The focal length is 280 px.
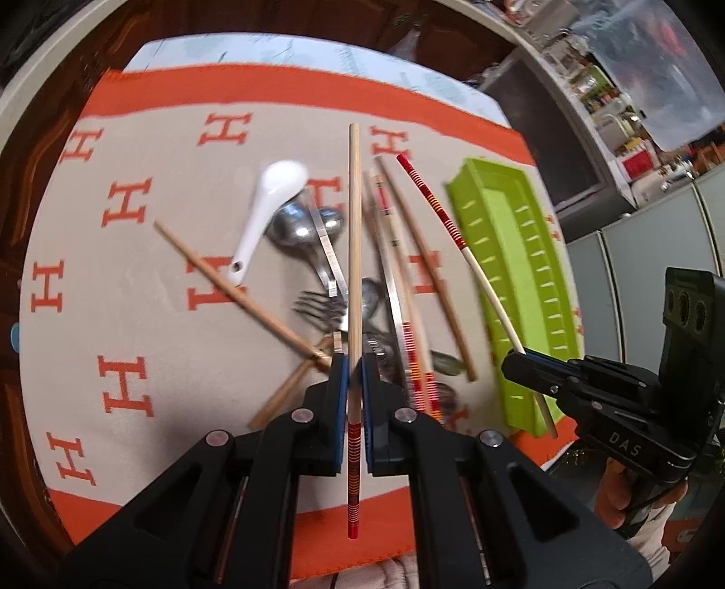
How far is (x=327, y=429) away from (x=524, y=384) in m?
0.14

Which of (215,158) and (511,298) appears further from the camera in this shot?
(511,298)

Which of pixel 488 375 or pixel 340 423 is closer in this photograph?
pixel 340 423

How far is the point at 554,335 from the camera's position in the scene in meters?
0.28

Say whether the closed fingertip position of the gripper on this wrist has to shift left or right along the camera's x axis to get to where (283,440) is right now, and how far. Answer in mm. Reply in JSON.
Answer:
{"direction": "left", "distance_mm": 20}

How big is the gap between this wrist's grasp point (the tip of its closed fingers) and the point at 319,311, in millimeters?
82

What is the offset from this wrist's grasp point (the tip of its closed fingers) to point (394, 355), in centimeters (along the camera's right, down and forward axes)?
(3.2, 2.2, 8.4)

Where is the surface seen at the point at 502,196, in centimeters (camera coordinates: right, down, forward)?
(19.9, -11.8, 32.6)

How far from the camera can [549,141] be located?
59.0 centimetres

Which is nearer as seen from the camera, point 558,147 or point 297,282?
point 297,282

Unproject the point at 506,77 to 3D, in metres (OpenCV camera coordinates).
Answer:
(0.524, -0.717, 0.658)

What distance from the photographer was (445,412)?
0.20m

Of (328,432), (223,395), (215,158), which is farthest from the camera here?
(215,158)

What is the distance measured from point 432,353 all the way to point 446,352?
1.9cm

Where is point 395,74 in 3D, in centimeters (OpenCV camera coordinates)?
(6.2, -32.4, 33.9)

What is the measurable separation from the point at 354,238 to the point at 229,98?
0.24 metres

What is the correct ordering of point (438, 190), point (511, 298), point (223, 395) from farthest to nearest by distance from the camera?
1. point (438, 190)
2. point (511, 298)
3. point (223, 395)

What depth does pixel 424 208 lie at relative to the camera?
271 mm

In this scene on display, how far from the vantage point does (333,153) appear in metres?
0.25

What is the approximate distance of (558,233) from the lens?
0.35 meters

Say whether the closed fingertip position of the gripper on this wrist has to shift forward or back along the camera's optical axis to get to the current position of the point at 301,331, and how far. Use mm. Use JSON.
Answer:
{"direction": "forward", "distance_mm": 70}

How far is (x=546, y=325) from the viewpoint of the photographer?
0.965 ft

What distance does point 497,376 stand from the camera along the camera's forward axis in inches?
9.92

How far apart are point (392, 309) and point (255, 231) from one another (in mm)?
121

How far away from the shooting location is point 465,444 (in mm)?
68

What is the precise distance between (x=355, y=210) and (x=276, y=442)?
11.1cm

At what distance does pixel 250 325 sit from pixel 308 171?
144 millimetres
